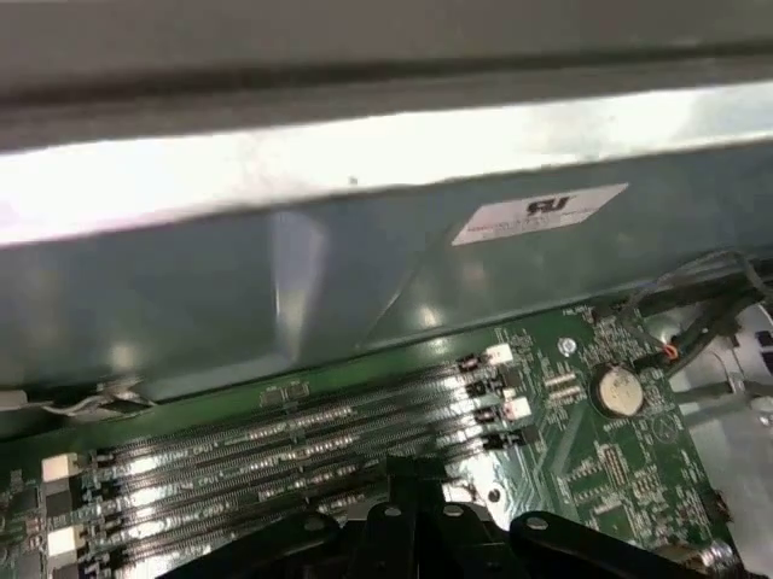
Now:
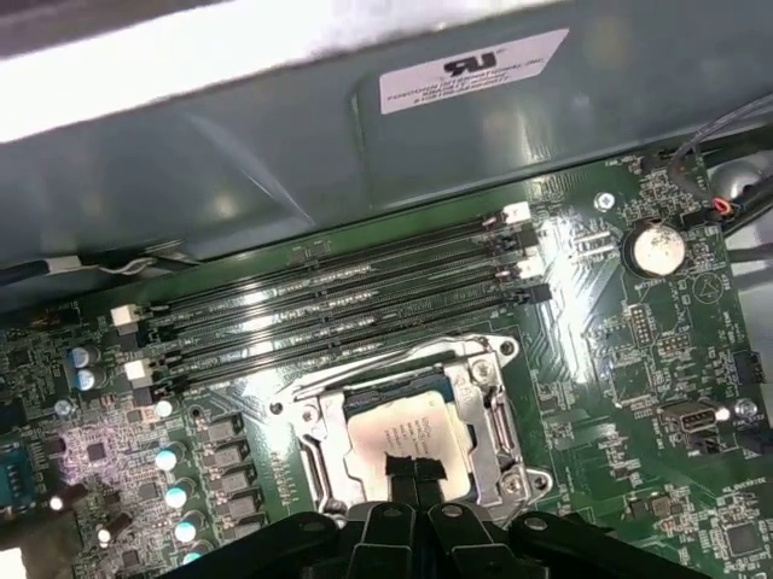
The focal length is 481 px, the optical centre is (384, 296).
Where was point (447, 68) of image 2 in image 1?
[530, 207]
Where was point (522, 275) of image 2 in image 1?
[510, 416]
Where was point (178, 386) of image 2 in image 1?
[114, 561]
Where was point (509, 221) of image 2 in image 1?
[492, 362]
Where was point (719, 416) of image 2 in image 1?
[705, 561]
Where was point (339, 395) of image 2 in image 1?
hidden
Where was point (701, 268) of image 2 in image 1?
[655, 409]
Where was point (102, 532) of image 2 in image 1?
out of view
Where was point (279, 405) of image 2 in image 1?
out of view
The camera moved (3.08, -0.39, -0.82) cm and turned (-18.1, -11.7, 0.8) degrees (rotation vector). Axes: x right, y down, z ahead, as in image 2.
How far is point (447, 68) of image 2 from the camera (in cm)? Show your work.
In image 1: (530, 207)
Lens distortion: small
Corrected for the turn = (530, 207) rotated by (18.1, 11.7, -0.8) degrees = (672, 12)
Shift in x = 672 - 447 = 225 px
Pixels from centre = 672 - 384 = 288 px
Depth = (focal length * move right - pixels from centre * move ahead) / shift = (481 * 3.08 - 288 * (-0.82)) / 225 = (1481.48 - (-236.16)) / 225 = 1717.64 / 225 = 7.6 cm
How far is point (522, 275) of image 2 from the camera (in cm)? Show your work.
In image 1: (510, 416)
Lens distortion: small
Corrected for the turn = (510, 416) rotated by (18.1, 11.7, -0.8) degrees = (619, 262)
Shift in x = 619 - 522 = 97 px
Pixels from centre = 619 - 384 = 235 px
Depth = (focal length * move right - pixels from centre * move ahead) / shift = (481 * 3.08 - 235 * (-0.82)) / 97 = (1481.48 - (-192.7)) / 97 = 1674.18 / 97 = 17.3 cm
